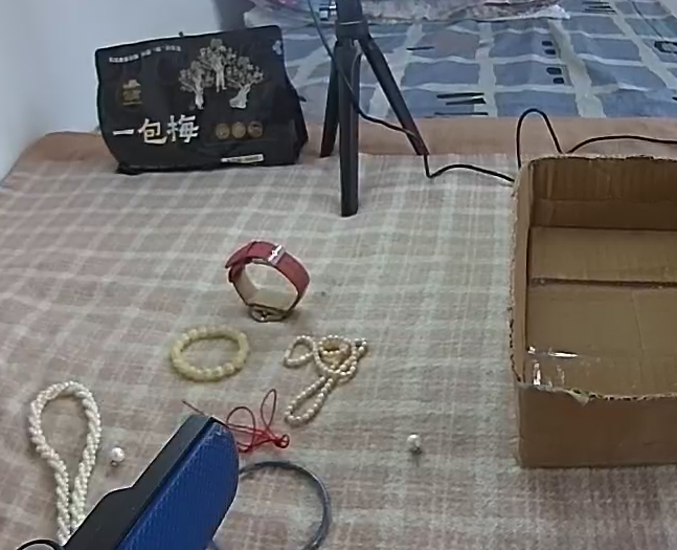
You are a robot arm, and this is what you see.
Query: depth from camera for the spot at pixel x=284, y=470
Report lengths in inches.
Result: 13.7 in
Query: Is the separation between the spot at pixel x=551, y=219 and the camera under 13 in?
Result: no
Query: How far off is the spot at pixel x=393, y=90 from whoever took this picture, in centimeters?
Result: 60.5 cm
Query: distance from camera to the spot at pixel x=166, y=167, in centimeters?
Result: 69.6 cm
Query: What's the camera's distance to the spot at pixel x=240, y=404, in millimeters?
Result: 393 mm
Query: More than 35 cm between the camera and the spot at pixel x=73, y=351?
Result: yes
